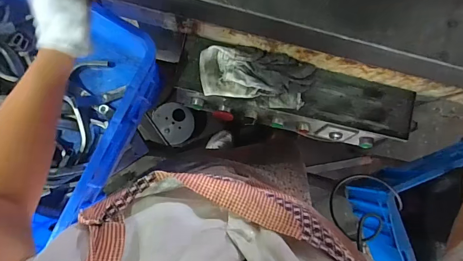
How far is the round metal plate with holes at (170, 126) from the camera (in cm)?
125.3
